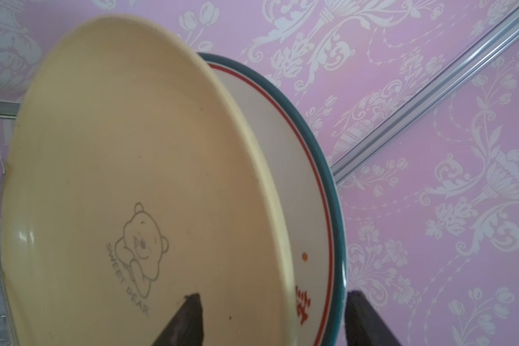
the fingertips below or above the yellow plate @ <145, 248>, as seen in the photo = below
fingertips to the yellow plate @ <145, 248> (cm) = 8.3
